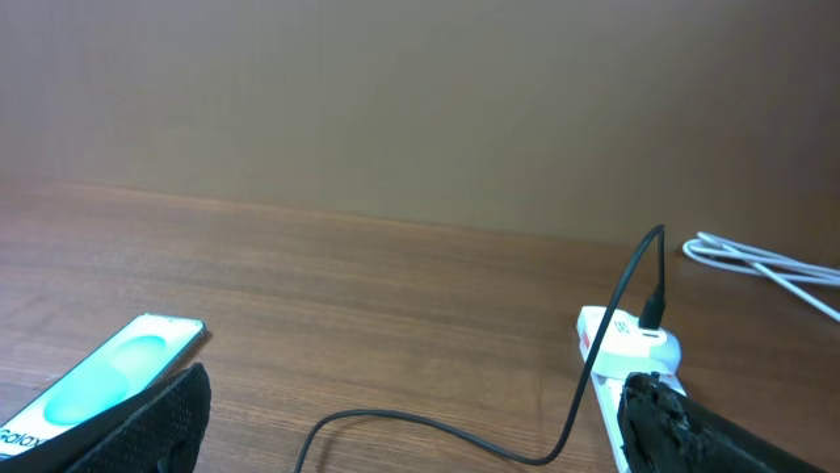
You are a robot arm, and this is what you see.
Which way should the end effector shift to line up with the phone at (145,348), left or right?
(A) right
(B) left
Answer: (B) left
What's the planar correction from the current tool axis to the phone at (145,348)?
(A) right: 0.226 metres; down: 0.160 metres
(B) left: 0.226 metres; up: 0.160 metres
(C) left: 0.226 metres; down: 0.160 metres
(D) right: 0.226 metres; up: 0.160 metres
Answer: (C) left: 0.226 metres; down: 0.160 metres
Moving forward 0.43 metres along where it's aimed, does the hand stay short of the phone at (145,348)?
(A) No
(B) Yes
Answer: (A) No
